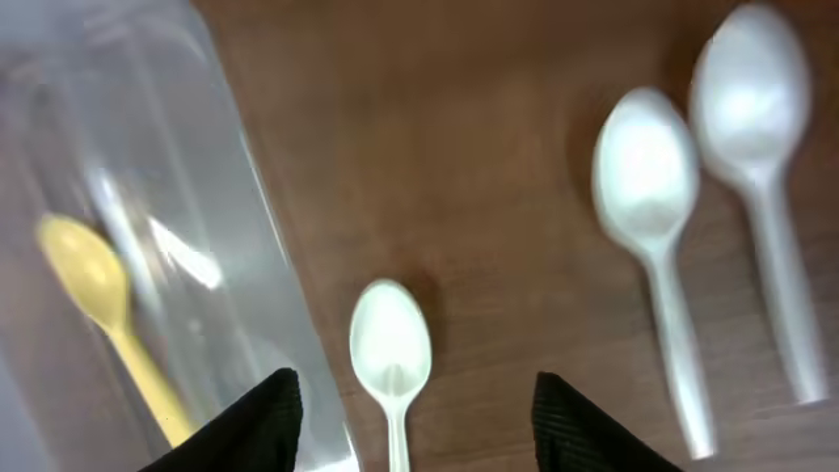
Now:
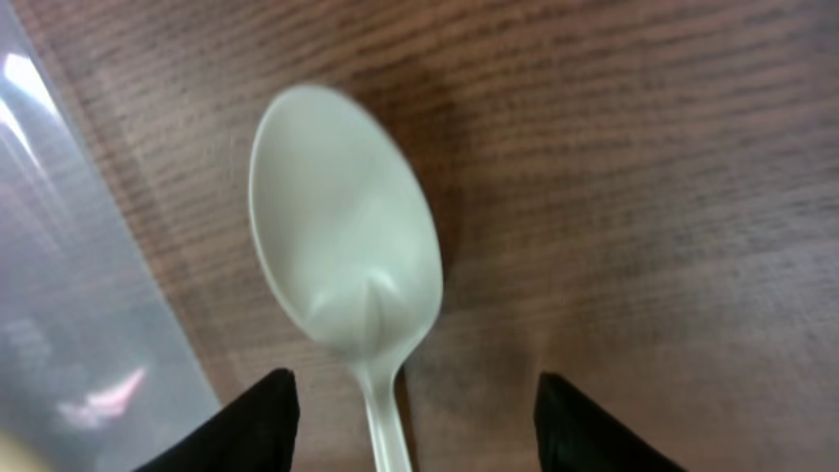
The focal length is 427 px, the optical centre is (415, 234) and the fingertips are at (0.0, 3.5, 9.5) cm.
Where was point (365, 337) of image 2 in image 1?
[392, 388]
